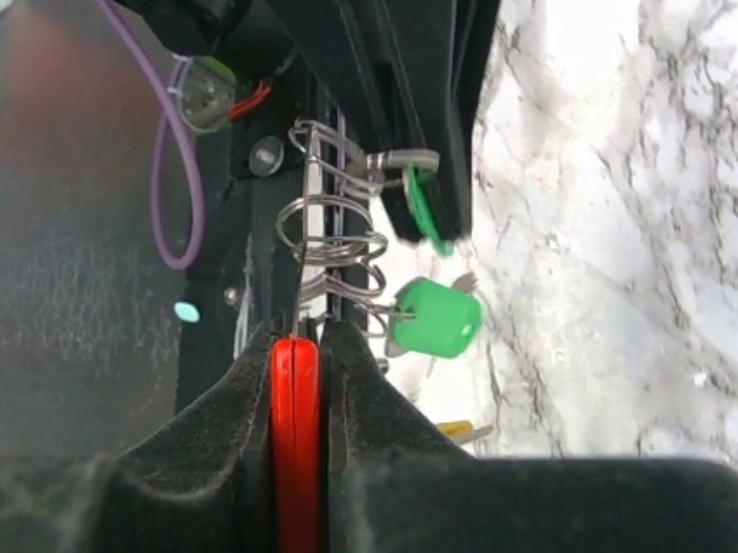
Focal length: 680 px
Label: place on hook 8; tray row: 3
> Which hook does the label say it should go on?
The label says it should go on hook 8.
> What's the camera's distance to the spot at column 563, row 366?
34.7 cm
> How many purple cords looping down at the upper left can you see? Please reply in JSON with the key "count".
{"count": 1}
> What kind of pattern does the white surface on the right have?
Grey marble-like veining
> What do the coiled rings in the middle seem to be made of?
They seem to be made of shiny silver-coloured metal.
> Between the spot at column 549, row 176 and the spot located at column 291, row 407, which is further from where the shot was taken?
the spot at column 549, row 176
